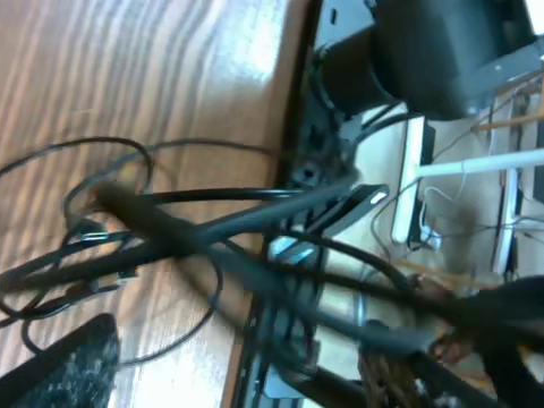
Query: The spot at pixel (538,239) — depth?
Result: 2.453 metres
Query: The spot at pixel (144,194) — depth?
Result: 0.255 metres
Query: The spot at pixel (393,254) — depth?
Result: 1.702 metres
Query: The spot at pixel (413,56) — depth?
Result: 0.233 metres
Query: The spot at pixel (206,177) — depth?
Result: 0.286 metres
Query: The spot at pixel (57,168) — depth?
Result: 0.226 metres
